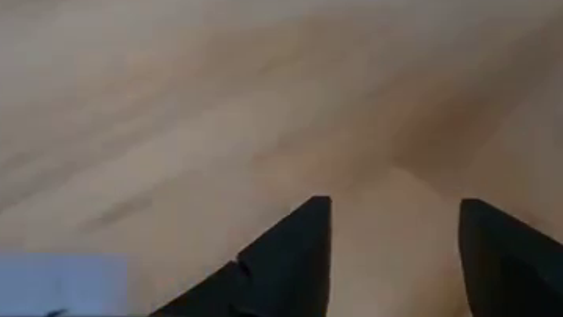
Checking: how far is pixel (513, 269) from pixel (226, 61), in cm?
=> ~19.0cm.
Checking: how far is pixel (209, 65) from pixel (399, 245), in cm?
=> ~12.0cm.
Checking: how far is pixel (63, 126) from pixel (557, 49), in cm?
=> ~28.5cm.
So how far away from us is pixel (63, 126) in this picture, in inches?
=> ~8.0in.
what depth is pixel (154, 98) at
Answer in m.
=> ~0.221m.
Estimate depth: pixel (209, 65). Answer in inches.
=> ~9.5in.
